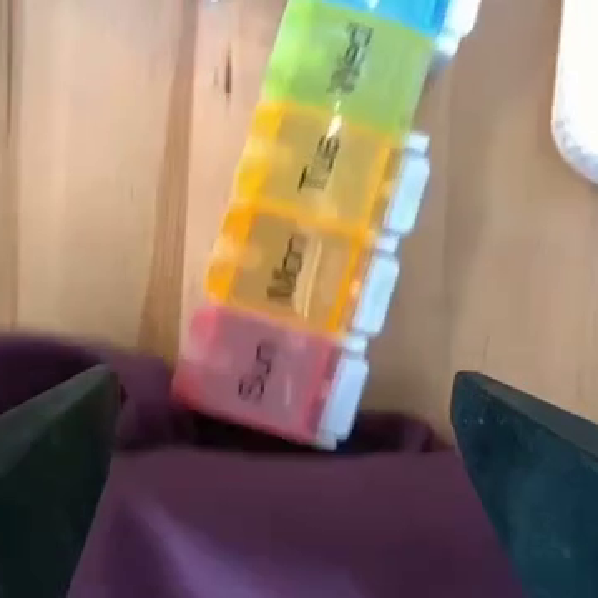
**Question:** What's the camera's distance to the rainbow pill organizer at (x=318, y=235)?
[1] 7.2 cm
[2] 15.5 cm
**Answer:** 2

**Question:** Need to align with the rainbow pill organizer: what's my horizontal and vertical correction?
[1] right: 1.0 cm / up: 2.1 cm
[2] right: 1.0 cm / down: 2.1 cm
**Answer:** 1

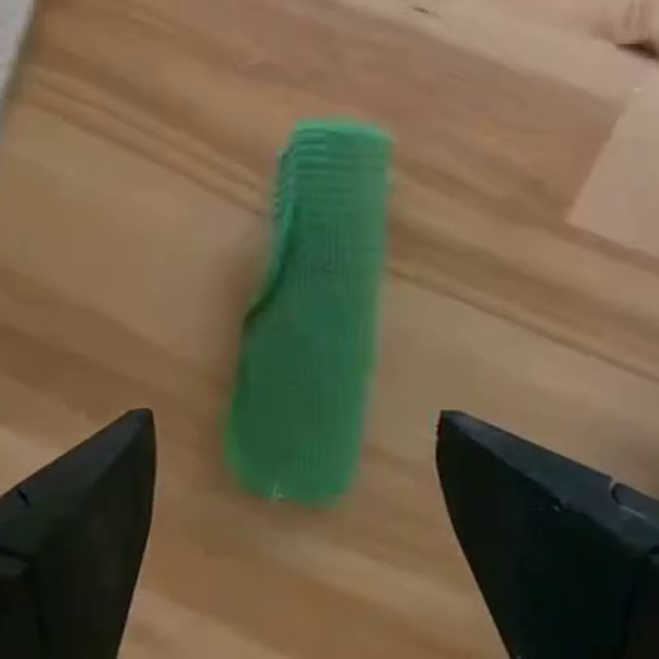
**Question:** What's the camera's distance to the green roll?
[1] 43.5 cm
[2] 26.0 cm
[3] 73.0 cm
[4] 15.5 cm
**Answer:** 4

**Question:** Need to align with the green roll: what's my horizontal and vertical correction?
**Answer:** right: 0.6 cm / up: 0.6 cm

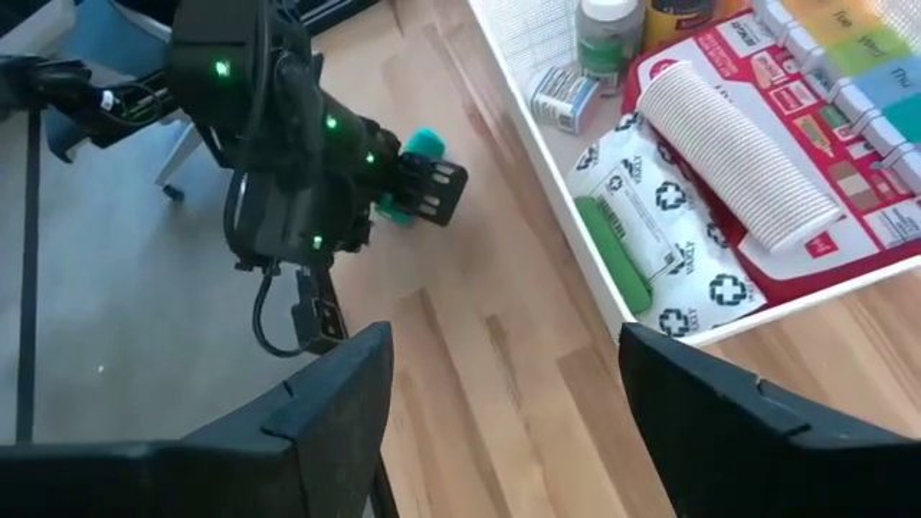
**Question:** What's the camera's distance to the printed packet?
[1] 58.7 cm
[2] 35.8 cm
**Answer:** 2

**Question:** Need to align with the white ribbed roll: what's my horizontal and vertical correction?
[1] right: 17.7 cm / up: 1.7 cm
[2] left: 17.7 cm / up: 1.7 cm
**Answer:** 1

